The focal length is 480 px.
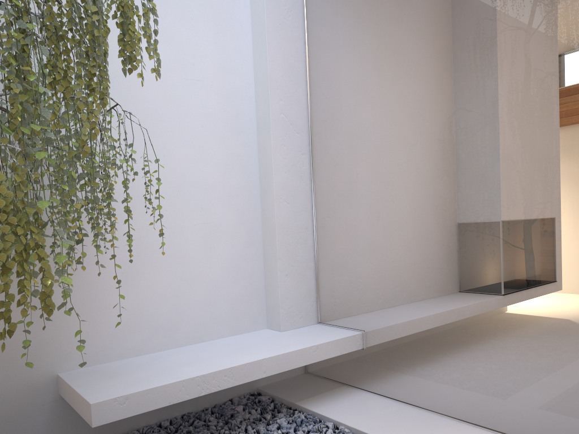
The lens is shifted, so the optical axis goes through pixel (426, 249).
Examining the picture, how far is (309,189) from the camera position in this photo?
3289 mm

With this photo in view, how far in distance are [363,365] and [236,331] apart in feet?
2.86

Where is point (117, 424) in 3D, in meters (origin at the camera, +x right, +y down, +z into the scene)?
(-1.68, 0.97, 2.63)

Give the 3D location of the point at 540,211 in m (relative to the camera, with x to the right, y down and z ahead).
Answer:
(0.52, -0.17, 2.11)

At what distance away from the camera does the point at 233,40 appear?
121 inches

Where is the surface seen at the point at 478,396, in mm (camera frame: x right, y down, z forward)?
(293, 751, 2422)

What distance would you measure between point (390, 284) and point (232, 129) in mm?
1471

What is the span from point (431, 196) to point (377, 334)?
3.09 feet

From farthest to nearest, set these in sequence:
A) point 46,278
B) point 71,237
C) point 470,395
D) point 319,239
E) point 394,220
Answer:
1. point 319,239
2. point 394,220
3. point 470,395
4. point 71,237
5. point 46,278

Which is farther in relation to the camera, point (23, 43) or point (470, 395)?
point (470, 395)

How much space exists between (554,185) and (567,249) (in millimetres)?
284

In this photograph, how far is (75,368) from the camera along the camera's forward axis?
249cm

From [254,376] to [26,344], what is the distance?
0.96 meters

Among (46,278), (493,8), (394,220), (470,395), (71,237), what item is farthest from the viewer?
(394,220)

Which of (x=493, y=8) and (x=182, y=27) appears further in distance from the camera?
(x=182, y=27)

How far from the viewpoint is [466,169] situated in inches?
93.7

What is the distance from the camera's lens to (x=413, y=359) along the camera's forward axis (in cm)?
273

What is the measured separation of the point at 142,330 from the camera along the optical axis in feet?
8.91

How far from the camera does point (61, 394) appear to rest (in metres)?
2.38

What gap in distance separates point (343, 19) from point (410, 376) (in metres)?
2.23

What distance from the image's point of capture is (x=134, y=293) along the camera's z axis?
8.81 ft

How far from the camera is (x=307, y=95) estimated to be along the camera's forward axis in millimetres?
3269

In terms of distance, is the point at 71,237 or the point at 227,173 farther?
the point at 227,173
